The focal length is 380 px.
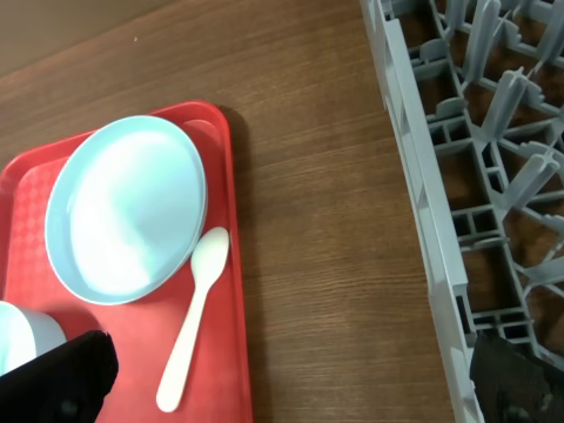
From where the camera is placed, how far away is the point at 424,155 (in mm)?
200

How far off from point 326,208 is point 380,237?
0.05 meters

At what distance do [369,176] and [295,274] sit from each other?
0.328 ft

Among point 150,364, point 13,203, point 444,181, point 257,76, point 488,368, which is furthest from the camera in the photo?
point 13,203

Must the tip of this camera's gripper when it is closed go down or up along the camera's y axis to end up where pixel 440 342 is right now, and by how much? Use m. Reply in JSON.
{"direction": "down", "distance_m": 0.055}

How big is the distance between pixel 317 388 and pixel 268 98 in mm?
256

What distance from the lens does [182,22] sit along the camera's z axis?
1.393 ft

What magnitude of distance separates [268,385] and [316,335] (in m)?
0.06

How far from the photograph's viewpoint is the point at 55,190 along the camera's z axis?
0.40 meters

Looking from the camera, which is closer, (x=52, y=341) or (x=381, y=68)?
(x=381, y=68)

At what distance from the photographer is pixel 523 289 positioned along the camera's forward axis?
247 mm

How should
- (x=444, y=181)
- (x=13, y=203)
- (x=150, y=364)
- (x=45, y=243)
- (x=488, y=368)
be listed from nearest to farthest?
1. (x=488, y=368)
2. (x=444, y=181)
3. (x=150, y=364)
4. (x=45, y=243)
5. (x=13, y=203)

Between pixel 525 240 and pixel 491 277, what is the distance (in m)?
0.04

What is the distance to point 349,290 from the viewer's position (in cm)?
29.4

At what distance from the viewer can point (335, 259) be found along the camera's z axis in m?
0.30

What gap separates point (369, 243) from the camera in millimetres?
298

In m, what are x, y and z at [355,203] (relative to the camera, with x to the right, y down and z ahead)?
(0.060, -0.006, 0.309)

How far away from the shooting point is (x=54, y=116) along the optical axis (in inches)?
18.00

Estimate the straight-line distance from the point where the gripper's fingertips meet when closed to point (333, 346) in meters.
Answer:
0.21

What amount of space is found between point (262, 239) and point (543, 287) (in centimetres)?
20.9

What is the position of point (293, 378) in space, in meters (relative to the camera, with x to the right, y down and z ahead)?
(0.009, 0.128, 0.292)

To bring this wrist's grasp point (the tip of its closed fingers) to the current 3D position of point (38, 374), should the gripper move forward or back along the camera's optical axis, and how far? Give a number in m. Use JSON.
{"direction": "back", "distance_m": 0.025}

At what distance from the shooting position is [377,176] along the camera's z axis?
1.013 feet

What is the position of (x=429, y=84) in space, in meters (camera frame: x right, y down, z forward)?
(0.121, -0.104, 0.308)

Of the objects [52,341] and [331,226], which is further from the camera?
[52,341]

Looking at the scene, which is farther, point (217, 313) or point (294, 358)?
point (217, 313)

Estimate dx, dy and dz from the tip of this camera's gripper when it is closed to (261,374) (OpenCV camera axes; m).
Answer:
(-0.018, 0.094, 0.206)
